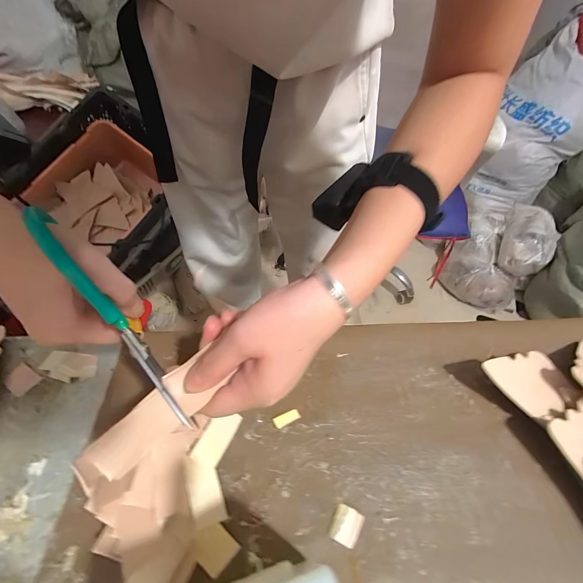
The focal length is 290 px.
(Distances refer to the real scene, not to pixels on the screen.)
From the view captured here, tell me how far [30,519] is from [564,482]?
0.418 metres

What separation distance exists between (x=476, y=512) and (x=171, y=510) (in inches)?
9.08

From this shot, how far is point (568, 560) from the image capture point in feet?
0.713

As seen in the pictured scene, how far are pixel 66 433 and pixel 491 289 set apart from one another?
4.518 feet

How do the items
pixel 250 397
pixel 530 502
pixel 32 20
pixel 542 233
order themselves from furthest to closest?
pixel 32 20 → pixel 542 233 → pixel 530 502 → pixel 250 397

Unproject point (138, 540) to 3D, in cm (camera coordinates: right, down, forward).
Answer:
(-10.1, 16.5, 19.5)

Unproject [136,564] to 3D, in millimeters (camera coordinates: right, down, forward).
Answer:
(-99, 173, 187)

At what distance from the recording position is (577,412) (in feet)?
0.850

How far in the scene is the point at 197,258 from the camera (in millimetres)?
663

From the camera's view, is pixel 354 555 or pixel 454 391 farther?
pixel 454 391

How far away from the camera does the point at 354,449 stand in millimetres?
256

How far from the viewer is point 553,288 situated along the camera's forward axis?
1138 mm

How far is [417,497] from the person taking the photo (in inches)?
9.25

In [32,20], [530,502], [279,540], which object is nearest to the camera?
[279,540]

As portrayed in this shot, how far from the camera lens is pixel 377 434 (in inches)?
10.39

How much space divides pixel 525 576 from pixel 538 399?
0.443 feet

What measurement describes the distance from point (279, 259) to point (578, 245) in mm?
1143

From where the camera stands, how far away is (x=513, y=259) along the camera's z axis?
1.207 m

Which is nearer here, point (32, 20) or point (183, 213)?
point (183, 213)

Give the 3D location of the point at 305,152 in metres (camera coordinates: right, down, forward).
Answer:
(0.021, -0.216, 0.456)

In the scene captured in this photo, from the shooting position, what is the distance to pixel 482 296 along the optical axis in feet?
3.893

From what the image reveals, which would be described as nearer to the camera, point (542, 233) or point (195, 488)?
point (195, 488)

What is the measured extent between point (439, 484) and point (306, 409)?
122 mm
